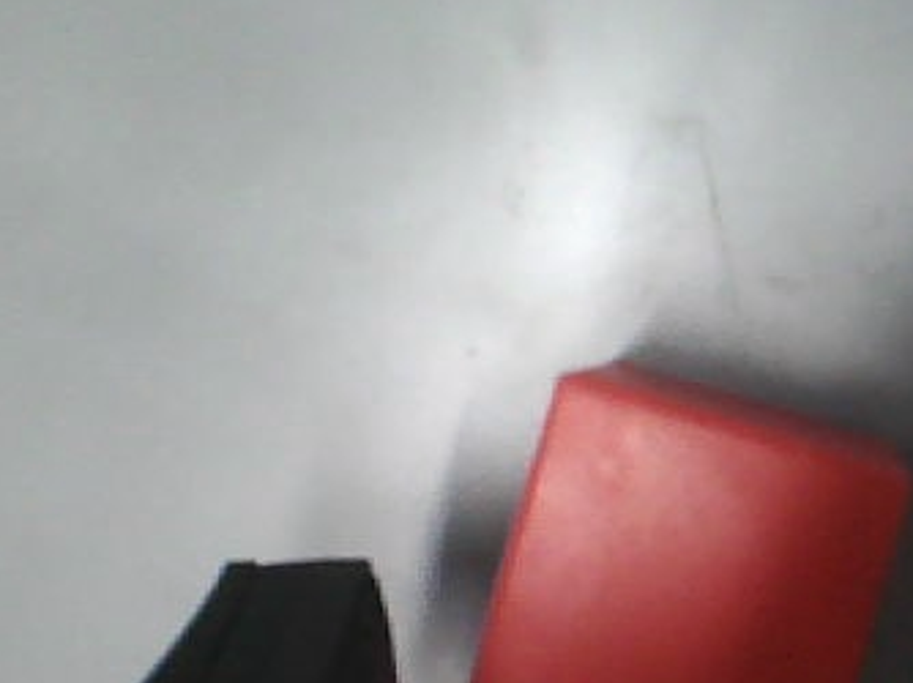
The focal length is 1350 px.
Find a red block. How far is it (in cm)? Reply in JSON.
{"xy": [703, 536], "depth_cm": 12.7}
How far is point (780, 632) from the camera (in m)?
0.12
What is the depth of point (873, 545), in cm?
12.3
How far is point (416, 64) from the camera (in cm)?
16.8
